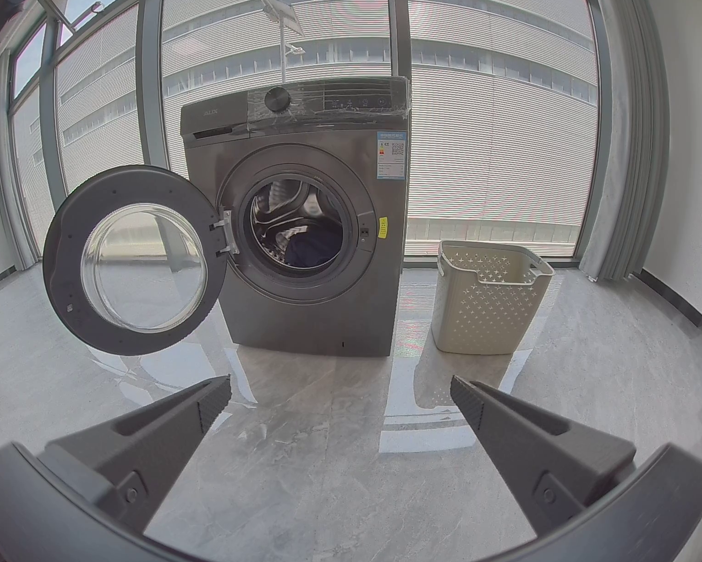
pixel (538,135)/pixel (386,126) closer to camera: pixel (386,126)
distance camera to pixel (383,67) (cm): 92.9
depth offset pixel (229,140) relative to pixel (116,298) (cm): 9.9
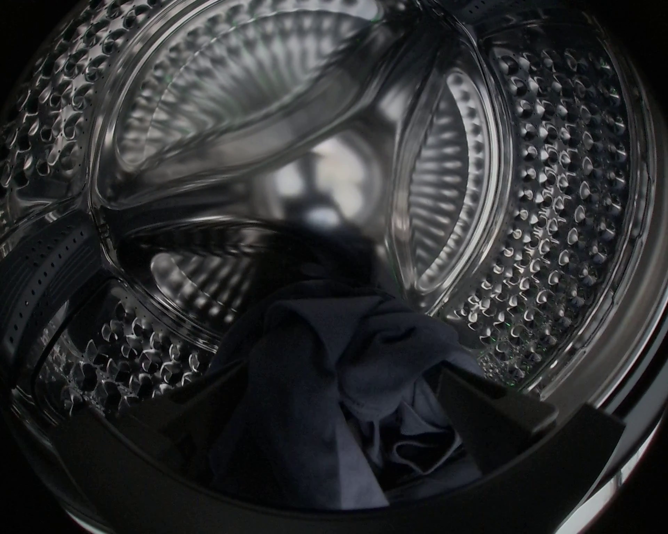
pixel (243,292)/pixel (387,115) closer to camera: pixel (387,115)
distance camera to pixel (266,130) (cm): 9.8
depth offset pixel (214,318) relative to pixel (268,215) (cm): 7.8
